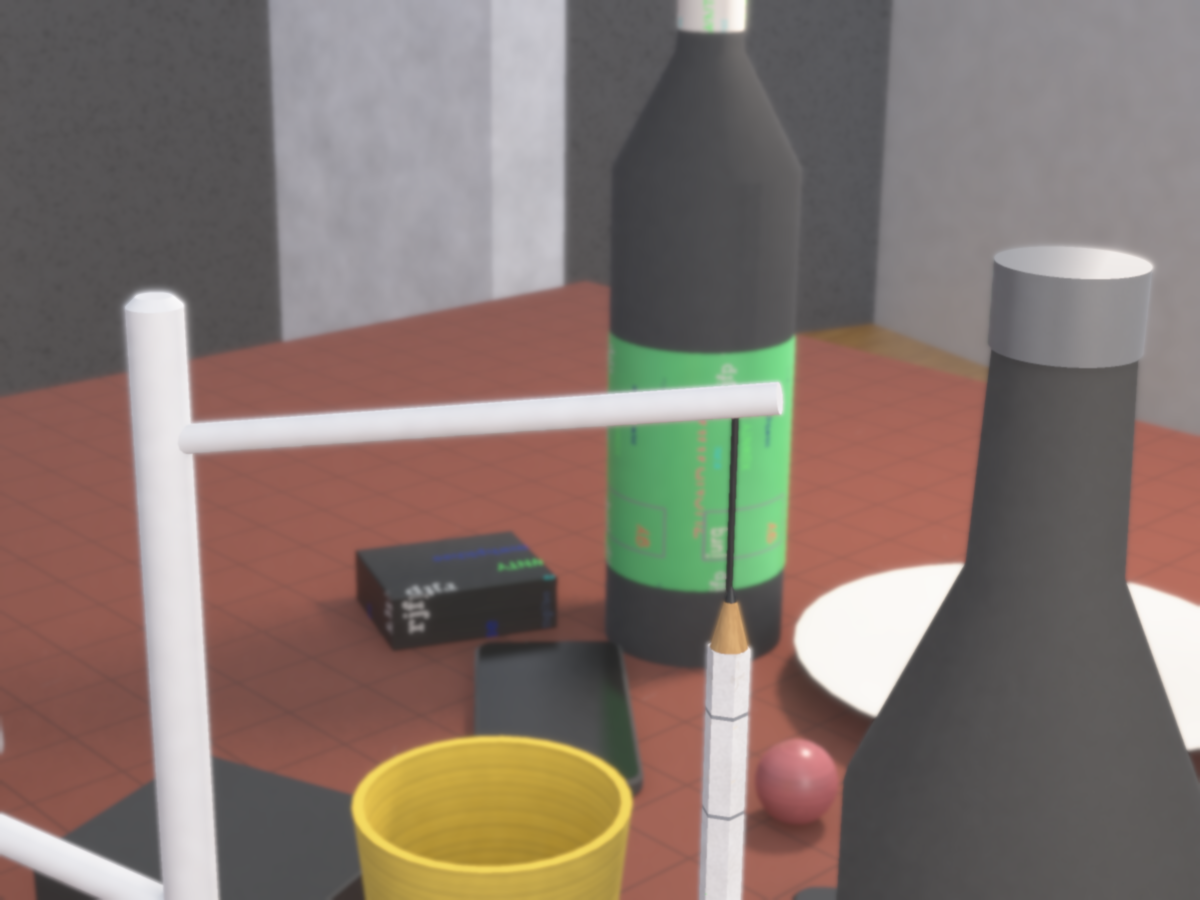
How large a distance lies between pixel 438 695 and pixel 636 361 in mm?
179

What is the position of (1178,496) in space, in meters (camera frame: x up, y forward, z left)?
(-0.028, 1.149, -0.351)

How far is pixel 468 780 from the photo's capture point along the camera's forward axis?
581mm

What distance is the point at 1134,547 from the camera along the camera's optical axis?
3.494 feet

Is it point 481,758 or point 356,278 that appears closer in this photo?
point 481,758

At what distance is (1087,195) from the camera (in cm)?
401.9

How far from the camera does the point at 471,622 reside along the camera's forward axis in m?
0.928

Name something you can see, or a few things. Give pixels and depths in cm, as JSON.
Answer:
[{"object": "phone", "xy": [560, 699], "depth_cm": 85.0}, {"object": "box", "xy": [455, 590], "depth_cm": 92.0}]

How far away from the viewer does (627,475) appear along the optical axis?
0.891 metres

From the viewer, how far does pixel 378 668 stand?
89.9 centimetres

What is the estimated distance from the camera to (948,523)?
3.604 ft

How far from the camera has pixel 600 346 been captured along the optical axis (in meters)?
1.468

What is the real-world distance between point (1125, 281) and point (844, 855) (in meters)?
0.134

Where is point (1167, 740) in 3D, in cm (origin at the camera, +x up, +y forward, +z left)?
(-5.8, 37.7, -11.3)

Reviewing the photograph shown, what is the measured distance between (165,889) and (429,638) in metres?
0.518

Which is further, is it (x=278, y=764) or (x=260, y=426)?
(x=278, y=764)

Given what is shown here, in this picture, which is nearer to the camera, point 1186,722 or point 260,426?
point 260,426

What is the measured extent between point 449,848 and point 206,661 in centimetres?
35.2
